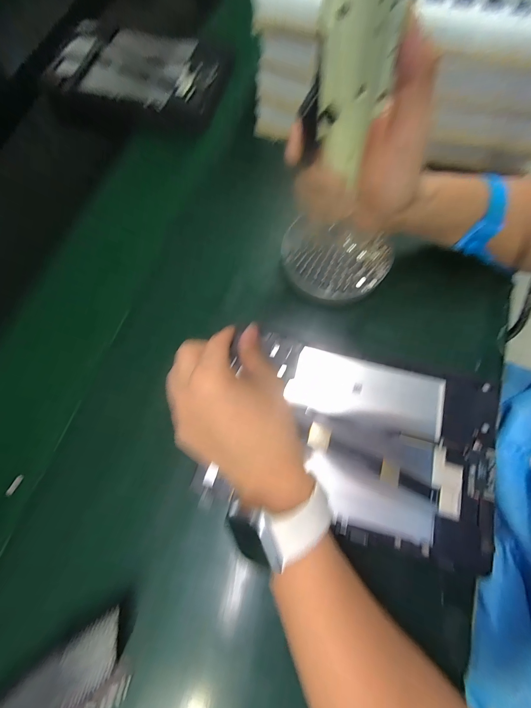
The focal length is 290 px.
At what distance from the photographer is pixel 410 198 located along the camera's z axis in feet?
0.749

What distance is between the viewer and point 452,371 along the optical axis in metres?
0.334

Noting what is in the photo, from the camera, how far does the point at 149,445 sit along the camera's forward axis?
1.532ft

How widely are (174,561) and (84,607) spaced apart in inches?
3.95

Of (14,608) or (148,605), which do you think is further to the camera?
(148,605)

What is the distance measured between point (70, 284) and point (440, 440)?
0.558 meters

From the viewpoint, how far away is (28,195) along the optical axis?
1.356 ft

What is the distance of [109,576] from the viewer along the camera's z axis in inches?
12.65

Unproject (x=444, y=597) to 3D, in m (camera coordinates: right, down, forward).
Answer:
(0.147, 0.200, 0.235)

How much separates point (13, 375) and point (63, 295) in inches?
5.63

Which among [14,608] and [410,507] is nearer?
[410,507]

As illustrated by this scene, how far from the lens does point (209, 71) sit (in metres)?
0.378

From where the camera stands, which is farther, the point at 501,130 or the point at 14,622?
the point at 501,130

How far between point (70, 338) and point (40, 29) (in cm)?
90.0

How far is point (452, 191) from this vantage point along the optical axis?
249 mm

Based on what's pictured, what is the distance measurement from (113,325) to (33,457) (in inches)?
8.94

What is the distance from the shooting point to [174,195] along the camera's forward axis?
16.39 inches

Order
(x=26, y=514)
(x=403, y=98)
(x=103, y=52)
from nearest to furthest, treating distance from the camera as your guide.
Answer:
(x=403, y=98)
(x=26, y=514)
(x=103, y=52)

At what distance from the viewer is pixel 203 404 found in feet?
0.663

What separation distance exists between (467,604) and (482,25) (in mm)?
491

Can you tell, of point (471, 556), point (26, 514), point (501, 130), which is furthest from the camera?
point (26, 514)

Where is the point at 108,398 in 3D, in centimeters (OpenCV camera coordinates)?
(-26.1, 7.4, 47.5)

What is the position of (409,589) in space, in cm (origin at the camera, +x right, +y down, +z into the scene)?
(11.6, 19.1, 23.2)
